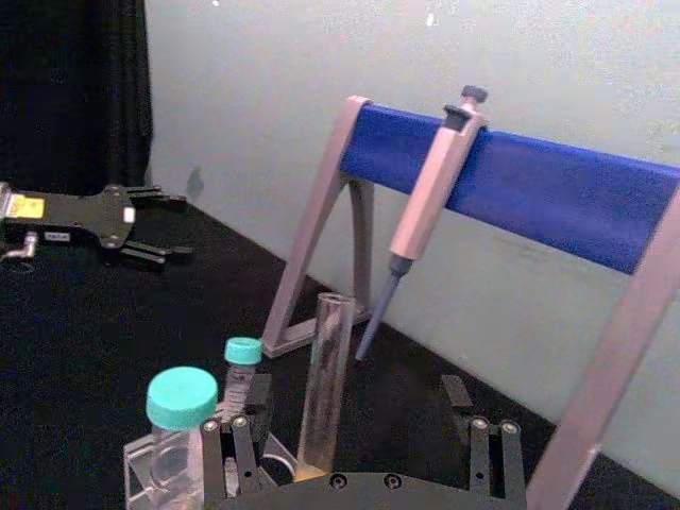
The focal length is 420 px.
Range to point <90, 335> (meters)? Number only. -> 0.432
Which one is less deep in the scene, point <414, 200> or point <234, 155>? -> point <414, 200>
How far does the camera sit from point <657, 189> (meters)? Number only. -> 0.246
what is distance of point <57, 334> to the camera
Use meters. Number only. -> 0.426
Work out how far point <277, 188> is from the camera's viewpoint. Use meters. Number only. -> 0.681
